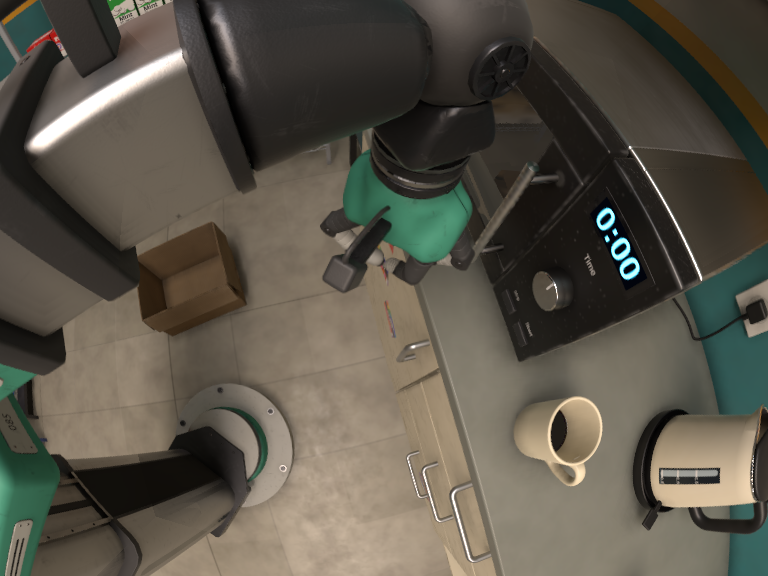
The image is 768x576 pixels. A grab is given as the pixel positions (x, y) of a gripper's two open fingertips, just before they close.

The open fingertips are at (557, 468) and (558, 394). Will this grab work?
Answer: Yes

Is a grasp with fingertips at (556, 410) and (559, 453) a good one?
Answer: No

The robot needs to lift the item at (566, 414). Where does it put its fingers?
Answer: [[557, 467], [564, 394]]

